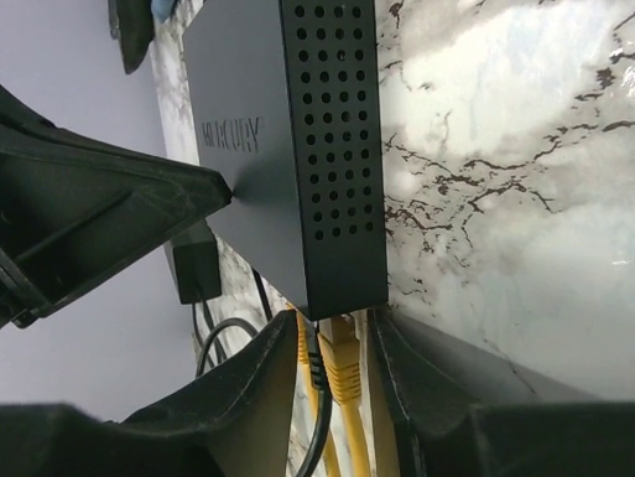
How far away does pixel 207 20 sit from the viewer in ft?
0.618

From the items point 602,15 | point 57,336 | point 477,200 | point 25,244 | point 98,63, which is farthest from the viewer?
point 57,336

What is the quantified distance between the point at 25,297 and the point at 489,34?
0.618 ft

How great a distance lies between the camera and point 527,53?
0.081 m

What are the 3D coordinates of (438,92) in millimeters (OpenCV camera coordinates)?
(27, -32, 105)

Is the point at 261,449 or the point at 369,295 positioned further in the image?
the point at 369,295

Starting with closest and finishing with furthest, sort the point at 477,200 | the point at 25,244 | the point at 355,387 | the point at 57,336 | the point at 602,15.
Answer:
the point at 602,15, the point at 477,200, the point at 355,387, the point at 25,244, the point at 57,336

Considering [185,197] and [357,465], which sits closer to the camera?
[357,465]

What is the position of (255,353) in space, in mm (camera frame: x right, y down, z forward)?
(-13, 25, 106)

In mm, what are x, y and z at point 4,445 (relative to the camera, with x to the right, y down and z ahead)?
(-21, 14, 33)

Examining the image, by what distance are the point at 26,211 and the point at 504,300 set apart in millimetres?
178

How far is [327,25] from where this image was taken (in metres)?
0.119

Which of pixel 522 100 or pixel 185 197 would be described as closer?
pixel 522 100

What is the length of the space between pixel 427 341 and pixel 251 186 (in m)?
0.079

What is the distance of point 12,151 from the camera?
0.178 metres

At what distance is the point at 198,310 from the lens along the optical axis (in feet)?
2.126

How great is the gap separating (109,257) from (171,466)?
0.167m

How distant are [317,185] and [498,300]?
0.176 feet

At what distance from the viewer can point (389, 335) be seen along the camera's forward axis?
117 mm

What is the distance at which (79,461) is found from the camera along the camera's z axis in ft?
0.123

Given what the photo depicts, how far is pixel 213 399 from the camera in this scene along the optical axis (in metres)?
0.082

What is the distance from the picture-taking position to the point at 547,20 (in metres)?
0.076

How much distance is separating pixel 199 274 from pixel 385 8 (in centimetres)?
33.7
